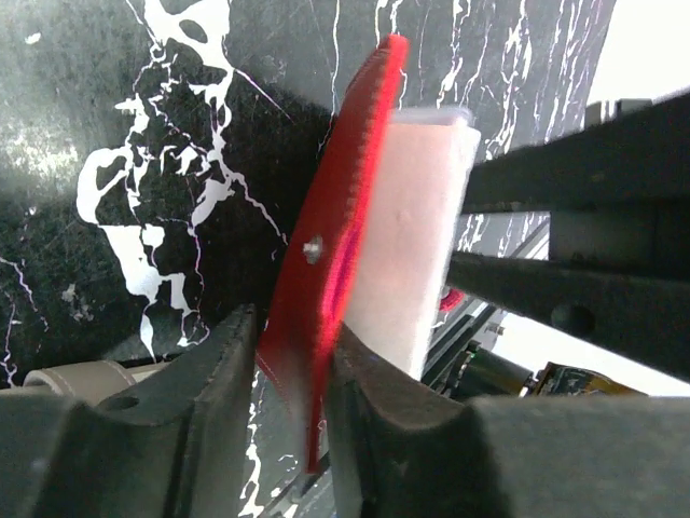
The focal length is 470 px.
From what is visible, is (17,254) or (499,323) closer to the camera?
(17,254)

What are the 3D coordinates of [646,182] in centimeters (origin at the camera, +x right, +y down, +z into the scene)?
(6.1, -1.5, 10.2)

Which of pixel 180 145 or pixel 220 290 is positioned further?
pixel 220 290

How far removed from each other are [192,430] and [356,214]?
6.5 centimetres

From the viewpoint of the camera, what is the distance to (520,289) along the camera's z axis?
0.407ft

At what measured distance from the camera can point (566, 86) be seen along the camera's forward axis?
0.443 m

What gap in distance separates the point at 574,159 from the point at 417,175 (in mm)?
36

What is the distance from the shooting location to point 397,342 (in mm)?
134

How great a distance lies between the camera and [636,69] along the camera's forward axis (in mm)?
511

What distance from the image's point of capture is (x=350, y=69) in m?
0.186

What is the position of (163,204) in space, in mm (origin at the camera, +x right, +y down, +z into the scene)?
(-55, -16, 136)

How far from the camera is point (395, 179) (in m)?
0.130

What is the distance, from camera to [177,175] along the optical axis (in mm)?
136

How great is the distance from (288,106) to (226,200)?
0.041 m

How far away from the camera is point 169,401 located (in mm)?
73

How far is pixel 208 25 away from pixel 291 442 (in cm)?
20.8

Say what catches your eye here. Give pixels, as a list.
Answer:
- clear sleeve pages [410,236]

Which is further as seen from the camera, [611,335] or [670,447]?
[611,335]
